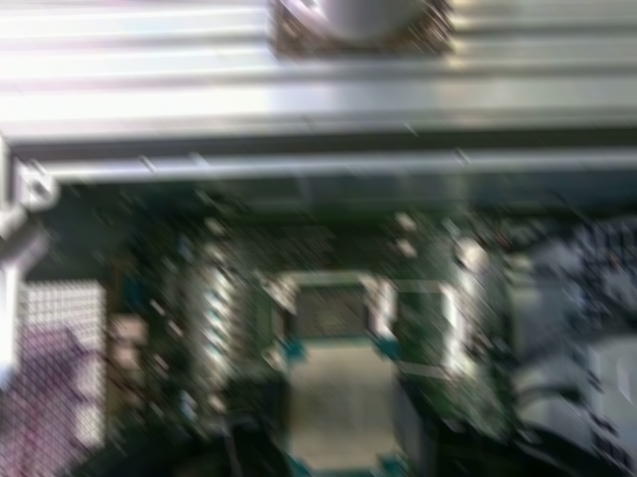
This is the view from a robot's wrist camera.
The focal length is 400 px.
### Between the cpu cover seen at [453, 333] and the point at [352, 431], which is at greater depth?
the cpu cover seen at [453, 333]

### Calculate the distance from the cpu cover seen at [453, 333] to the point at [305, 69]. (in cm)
approx. 25.6cm

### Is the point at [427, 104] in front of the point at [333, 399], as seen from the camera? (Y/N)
N

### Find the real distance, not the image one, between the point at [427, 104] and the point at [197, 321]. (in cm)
approx. 26.7cm

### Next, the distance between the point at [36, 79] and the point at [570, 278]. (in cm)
approx. 49.0cm

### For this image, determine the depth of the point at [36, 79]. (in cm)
approx. 35.0cm

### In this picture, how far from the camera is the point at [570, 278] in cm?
approx. 31.7cm

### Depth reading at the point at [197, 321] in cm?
approx. 31.4cm

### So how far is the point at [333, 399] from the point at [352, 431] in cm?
approx. 1.4cm

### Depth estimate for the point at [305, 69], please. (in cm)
approx. 34.9cm

